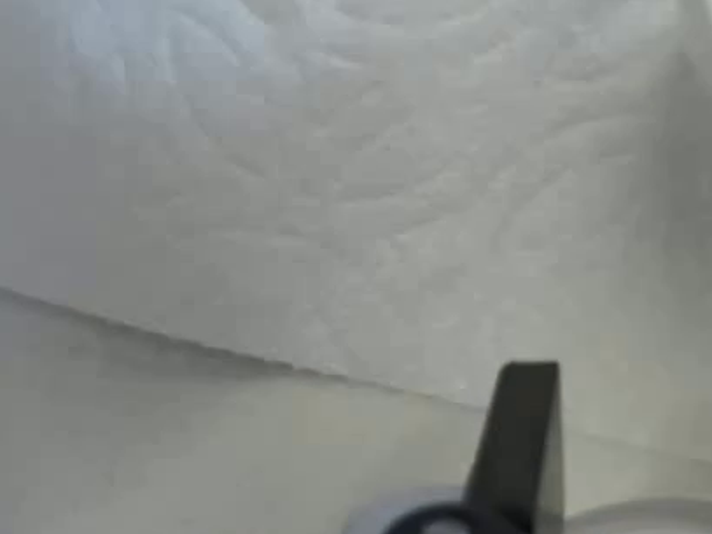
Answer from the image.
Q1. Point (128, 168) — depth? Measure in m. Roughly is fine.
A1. about 0.19 meters

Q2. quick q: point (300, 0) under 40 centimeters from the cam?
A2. yes

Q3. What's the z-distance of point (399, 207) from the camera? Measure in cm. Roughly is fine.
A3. about 19 centimeters

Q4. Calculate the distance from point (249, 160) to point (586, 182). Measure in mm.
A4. about 47 millimeters

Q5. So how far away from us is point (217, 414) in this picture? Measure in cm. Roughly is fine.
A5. about 19 centimeters

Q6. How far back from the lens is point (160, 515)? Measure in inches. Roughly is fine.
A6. about 7 inches

